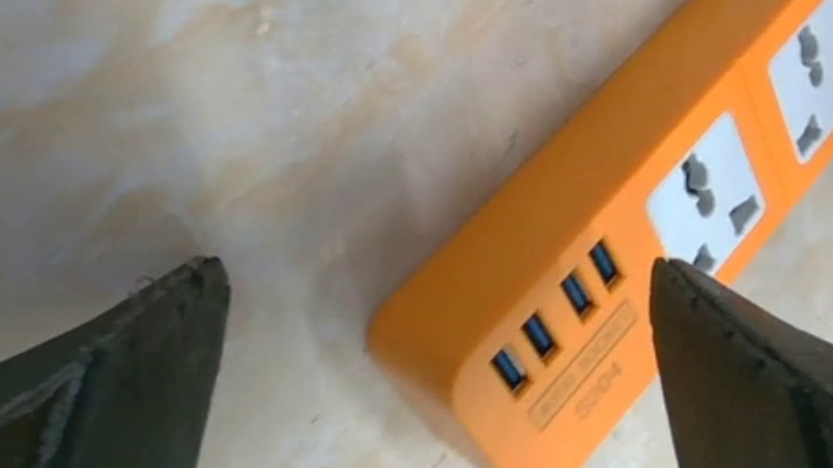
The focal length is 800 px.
Query: Tell me how far the end effector's fingertips are from the orange power strip. Measure in centimetres. Digits only.
Result: 6.3
